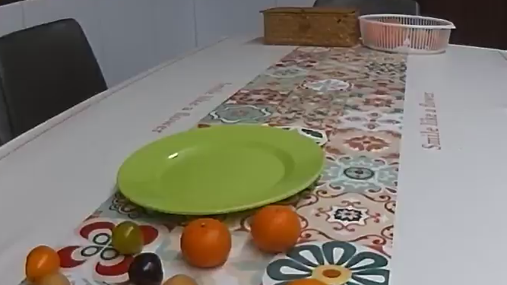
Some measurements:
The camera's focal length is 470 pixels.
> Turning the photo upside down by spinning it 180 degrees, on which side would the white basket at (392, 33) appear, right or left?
left
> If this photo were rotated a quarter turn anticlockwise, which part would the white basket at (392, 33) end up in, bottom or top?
top
